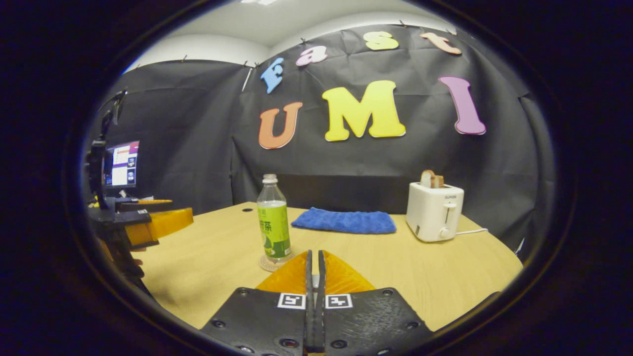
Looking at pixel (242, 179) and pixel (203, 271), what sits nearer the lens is pixel (203, 271).
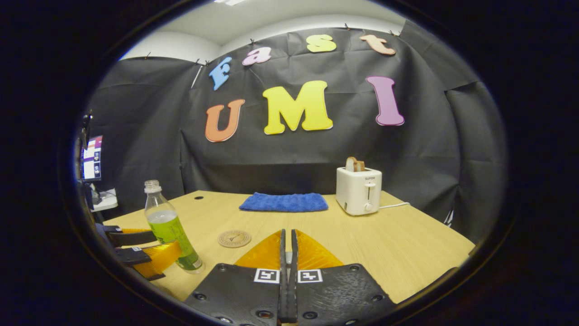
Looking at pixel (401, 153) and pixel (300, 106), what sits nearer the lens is pixel (401, 153).
